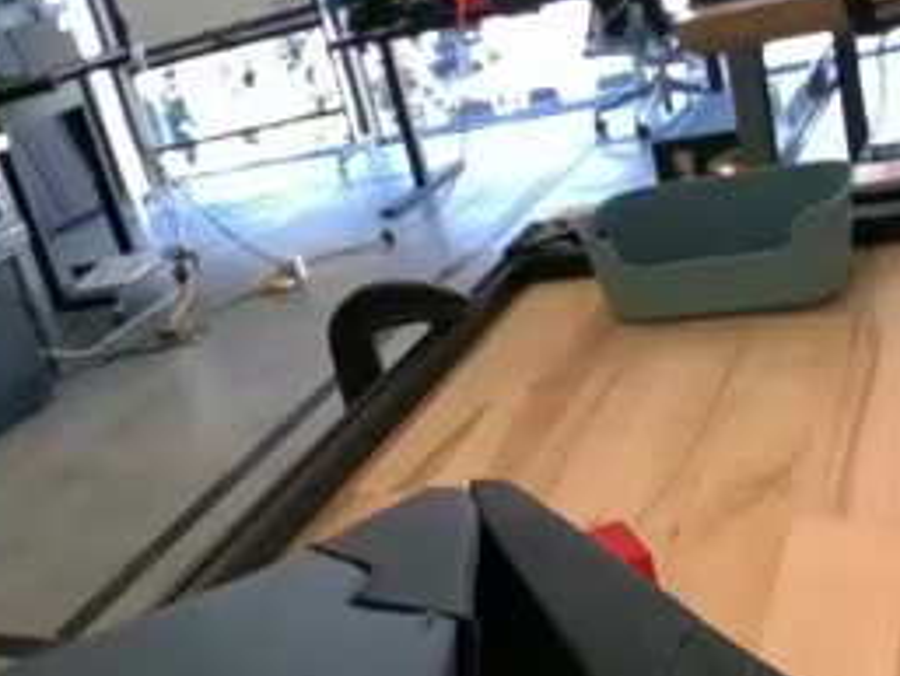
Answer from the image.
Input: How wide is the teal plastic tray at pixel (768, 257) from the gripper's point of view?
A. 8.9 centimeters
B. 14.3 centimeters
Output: B.
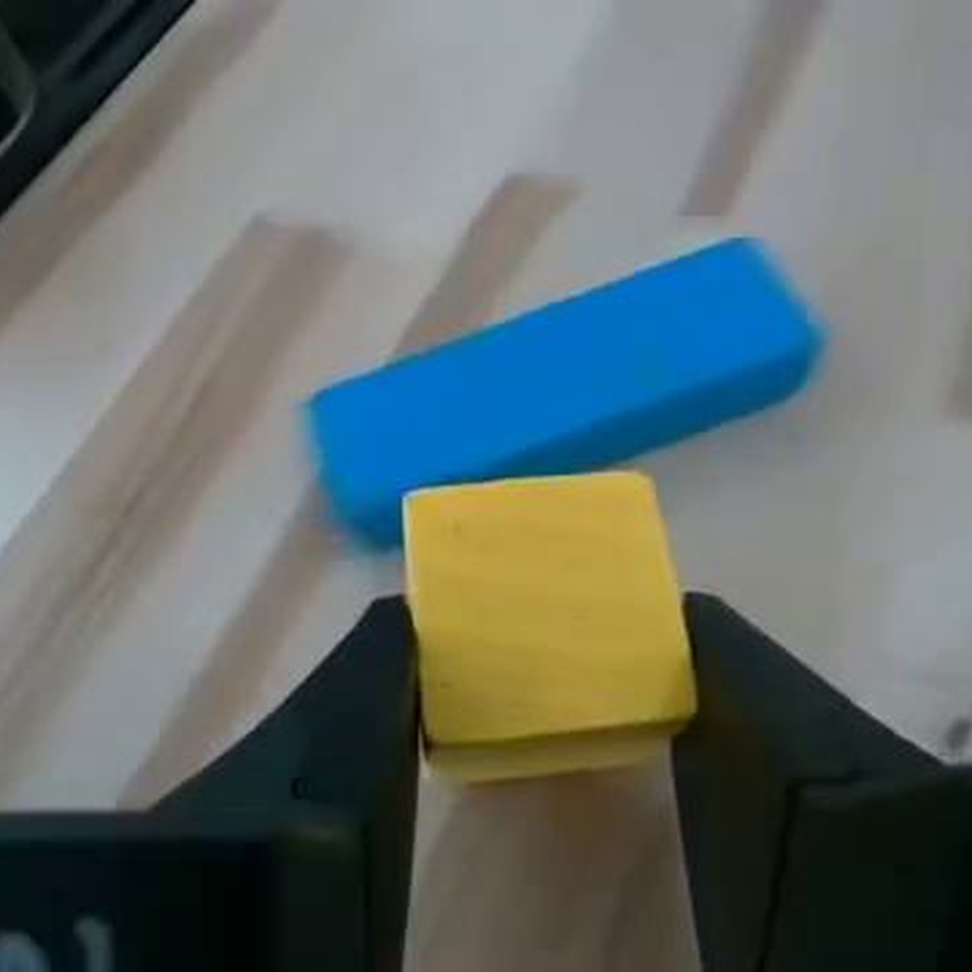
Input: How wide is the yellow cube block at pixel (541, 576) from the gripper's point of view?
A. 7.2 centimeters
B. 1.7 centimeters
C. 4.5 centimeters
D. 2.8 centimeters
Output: D.
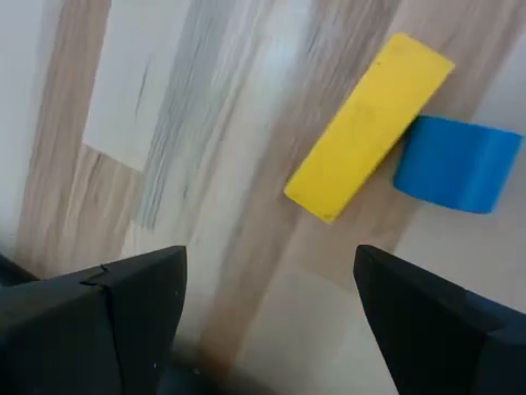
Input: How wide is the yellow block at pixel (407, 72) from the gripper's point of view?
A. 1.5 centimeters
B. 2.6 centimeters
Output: B.
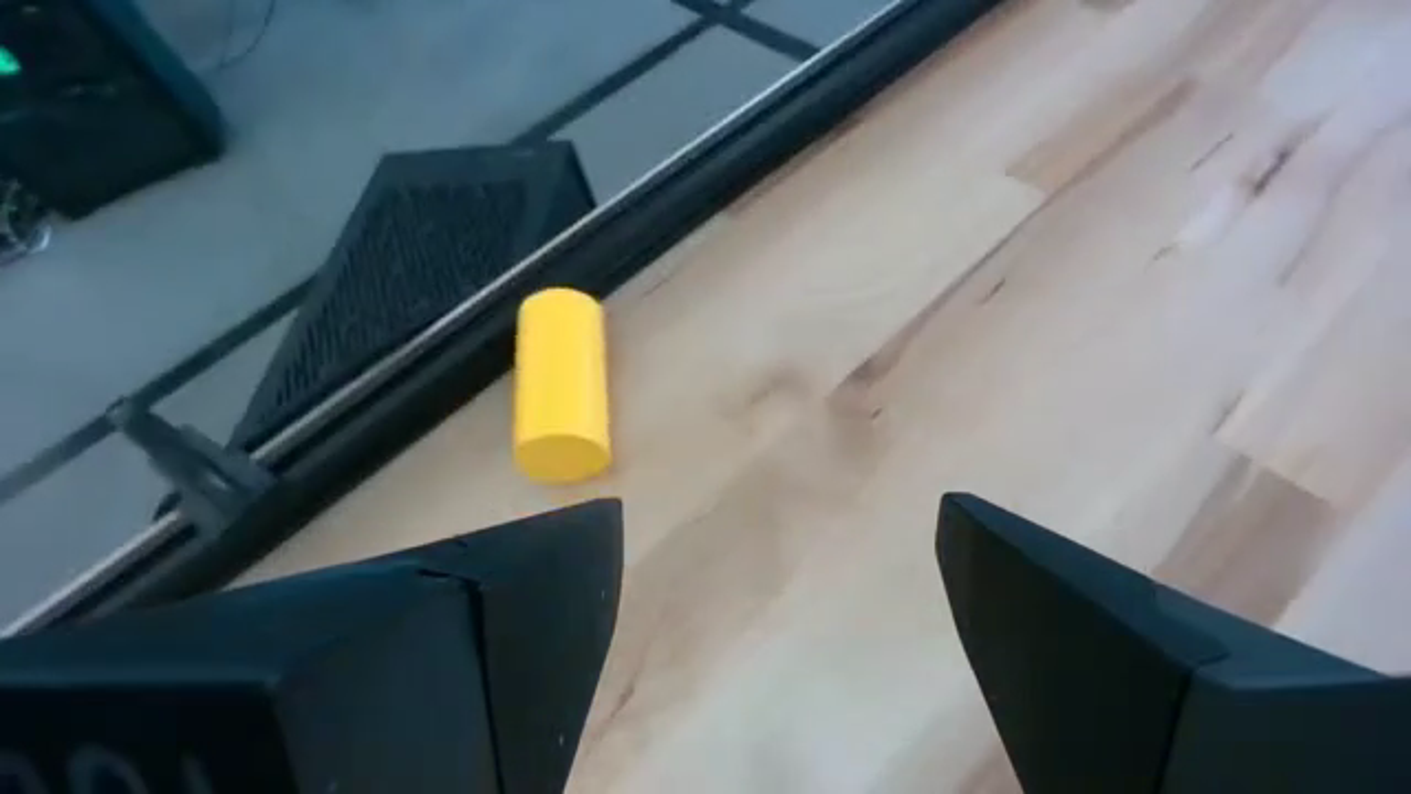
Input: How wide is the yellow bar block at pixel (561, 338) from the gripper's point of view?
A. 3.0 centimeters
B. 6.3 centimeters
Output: A.
